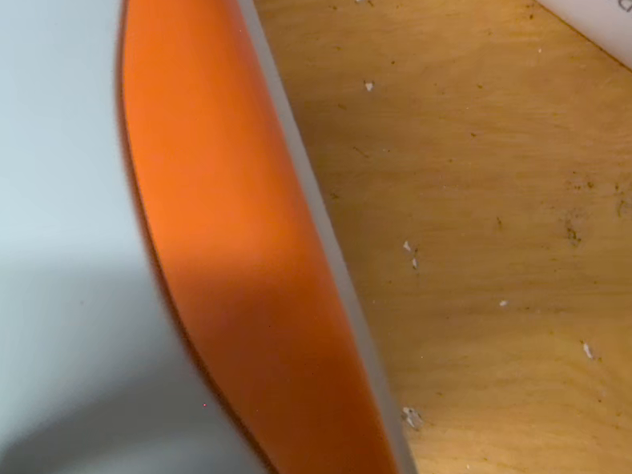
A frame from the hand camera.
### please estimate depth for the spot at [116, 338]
approximately 9 centimeters

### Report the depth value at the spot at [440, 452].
approximately 24 centimeters

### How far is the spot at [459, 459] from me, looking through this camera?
approximately 24 centimeters

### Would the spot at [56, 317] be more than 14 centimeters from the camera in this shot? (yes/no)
no

